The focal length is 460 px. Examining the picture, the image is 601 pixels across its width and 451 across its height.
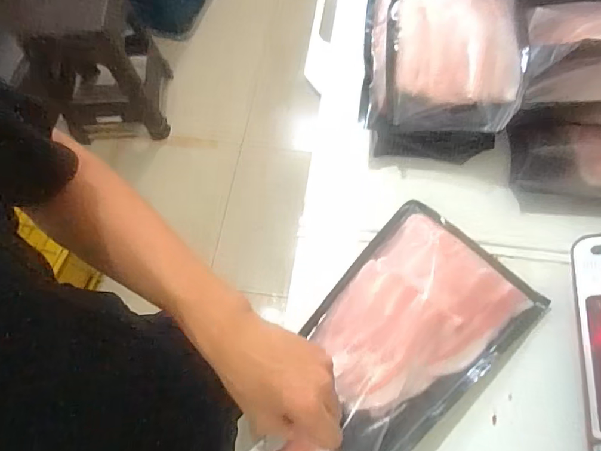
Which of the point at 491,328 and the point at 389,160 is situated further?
the point at 389,160

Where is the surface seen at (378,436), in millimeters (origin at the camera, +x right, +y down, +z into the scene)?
(79, 213, 451)

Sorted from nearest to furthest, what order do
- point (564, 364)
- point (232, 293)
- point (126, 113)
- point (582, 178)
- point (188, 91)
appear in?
point (232, 293) → point (564, 364) → point (582, 178) → point (126, 113) → point (188, 91)

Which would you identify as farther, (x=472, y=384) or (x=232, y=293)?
(x=472, y=384)

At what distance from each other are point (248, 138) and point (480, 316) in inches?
66.44

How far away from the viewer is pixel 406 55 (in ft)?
1.902

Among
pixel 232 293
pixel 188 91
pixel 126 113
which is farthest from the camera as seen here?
pixel 188 91

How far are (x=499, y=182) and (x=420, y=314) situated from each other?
8.28 inches

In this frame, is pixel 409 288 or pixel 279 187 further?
pixel 279 187

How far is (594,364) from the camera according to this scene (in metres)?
0.441

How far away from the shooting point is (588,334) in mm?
457

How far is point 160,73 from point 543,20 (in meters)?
1.673

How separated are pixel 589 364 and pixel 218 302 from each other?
0.376 m

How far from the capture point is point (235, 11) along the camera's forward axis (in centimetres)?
228.2

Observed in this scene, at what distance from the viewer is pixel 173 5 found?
196.0 centimetres

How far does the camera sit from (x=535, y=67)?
0.545 meters

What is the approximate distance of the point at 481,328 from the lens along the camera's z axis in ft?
1.604

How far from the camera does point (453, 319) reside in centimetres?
48.2

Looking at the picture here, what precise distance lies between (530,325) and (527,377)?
0.056 meters

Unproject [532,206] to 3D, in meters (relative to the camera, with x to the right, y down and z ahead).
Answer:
(0.289, -0.023, 0.555)

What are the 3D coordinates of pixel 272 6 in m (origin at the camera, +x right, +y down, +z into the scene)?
(-0.133, -1.065, 2.276)

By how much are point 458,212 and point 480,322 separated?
143mm

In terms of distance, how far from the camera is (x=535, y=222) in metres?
0.548
